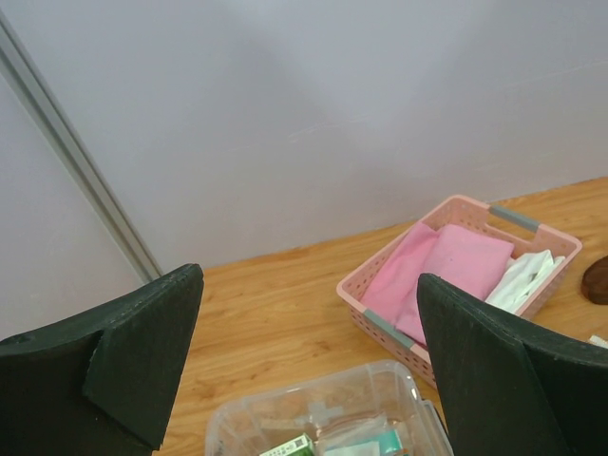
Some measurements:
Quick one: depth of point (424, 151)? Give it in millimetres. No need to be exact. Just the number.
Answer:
661
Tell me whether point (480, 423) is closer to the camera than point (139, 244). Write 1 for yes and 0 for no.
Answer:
1
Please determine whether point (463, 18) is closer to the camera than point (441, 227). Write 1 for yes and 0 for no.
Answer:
1
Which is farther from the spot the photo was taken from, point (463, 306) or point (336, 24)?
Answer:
point (336, 24)
